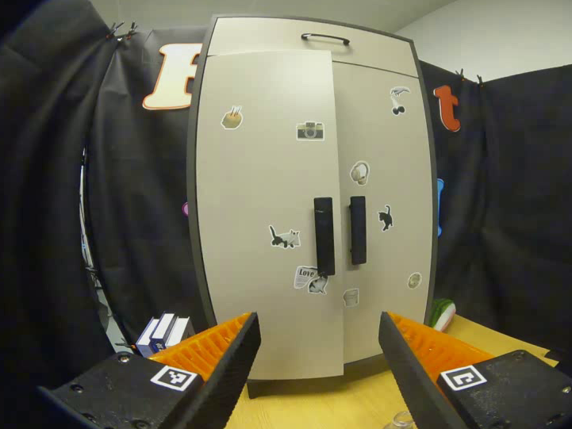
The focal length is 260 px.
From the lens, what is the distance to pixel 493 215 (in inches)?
37.38

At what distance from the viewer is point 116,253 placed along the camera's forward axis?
0.667m

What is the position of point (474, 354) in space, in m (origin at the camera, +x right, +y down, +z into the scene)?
(0.083, 0.076, 0.075)

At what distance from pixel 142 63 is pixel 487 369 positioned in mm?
1036

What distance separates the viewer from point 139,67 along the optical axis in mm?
617

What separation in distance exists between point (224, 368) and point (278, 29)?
0.616m

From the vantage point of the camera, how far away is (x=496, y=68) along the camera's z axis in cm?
91.3

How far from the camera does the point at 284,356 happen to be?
1.412 feet

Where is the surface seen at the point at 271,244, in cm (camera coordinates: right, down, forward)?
(-2.5, 5.8, 42.8)

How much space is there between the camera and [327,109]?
0.390m

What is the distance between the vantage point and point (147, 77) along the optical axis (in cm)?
63.3

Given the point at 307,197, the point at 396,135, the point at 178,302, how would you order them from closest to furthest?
the point at 307,197 → the point at 396,135 → the point at 178,302

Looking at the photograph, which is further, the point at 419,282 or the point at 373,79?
the point at 419,282

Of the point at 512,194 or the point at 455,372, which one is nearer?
the point at 455,372

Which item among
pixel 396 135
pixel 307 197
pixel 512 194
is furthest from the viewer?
pixel 512 194

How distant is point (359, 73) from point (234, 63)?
26.2 centimetres

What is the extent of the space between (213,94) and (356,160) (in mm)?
306

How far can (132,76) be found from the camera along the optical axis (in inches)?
24.33

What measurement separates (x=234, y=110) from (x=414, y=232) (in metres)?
0.457

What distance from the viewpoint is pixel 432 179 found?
0.489 m

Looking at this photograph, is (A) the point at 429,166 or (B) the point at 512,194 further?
(B) the point at 512,194

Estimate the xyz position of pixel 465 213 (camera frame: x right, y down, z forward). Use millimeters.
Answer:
(826, 4, 965)

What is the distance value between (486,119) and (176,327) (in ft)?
5.373
